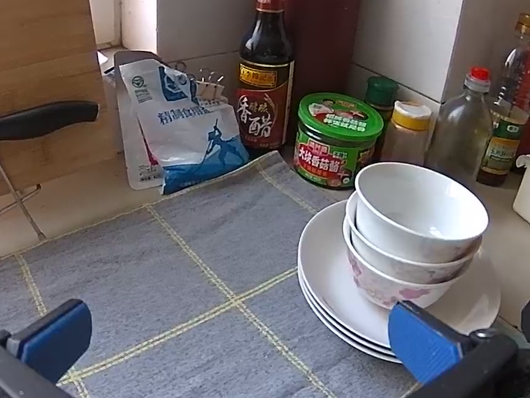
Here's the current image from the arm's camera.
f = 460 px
[INFO] the green-lidded jar located at (338,128) vs the grey cloth farther: the green-lidded jar
[INFO] breadth of the green-lidded jar located at (338,128): 91 mm
